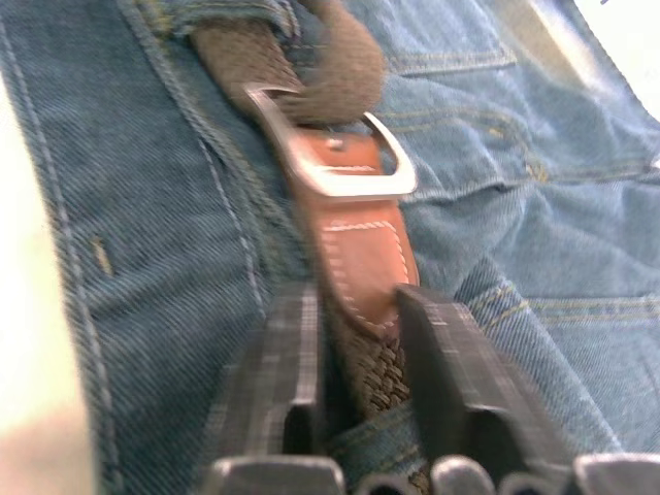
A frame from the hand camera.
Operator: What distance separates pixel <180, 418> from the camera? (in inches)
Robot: 3.2 inches
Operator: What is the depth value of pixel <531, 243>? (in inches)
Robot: 6.6 inches
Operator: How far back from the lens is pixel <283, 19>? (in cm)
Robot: 12.4 centimeters
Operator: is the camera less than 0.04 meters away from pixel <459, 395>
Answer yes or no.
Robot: No
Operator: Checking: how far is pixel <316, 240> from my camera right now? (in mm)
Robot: 98 millimeters
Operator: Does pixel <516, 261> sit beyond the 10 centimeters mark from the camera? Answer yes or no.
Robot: Yes
